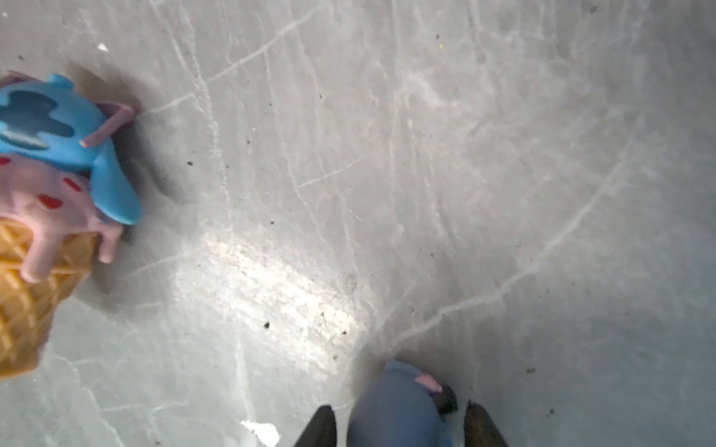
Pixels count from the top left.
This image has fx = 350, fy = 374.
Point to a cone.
column 41, row 125
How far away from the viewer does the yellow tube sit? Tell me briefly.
There isn't a yellow tube in this view.
